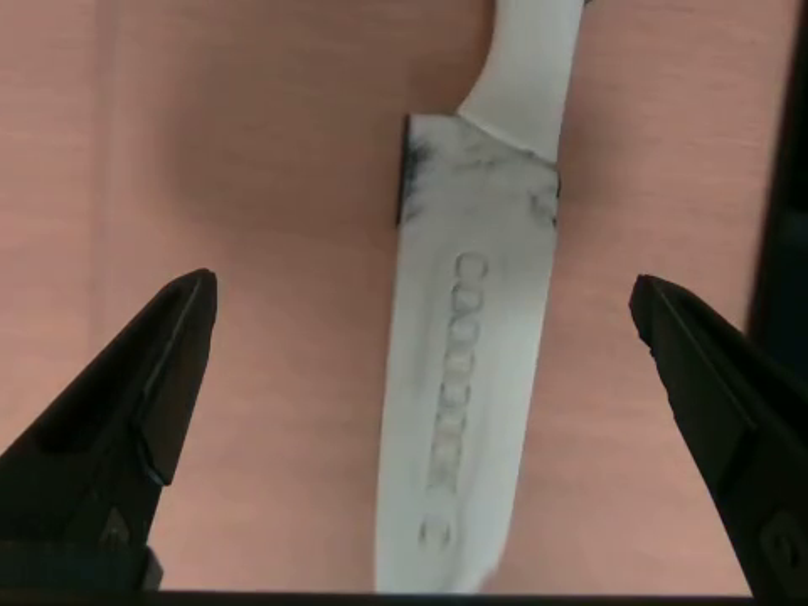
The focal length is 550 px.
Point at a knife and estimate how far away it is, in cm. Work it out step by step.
Pixel: (478, 201)
Edge pixels: (395, 286), (544, 303)
Size in pixels = √((544 - 395)² + (303 - 286)²) = 150 px
True size ≈ 5.0 cm
Depth = focal length · true size / size in pixels = 550 · 5.0 / 150 = 18.3 cm
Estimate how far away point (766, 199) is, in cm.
18.7
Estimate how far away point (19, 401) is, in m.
0.19
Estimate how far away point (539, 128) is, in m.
0.17
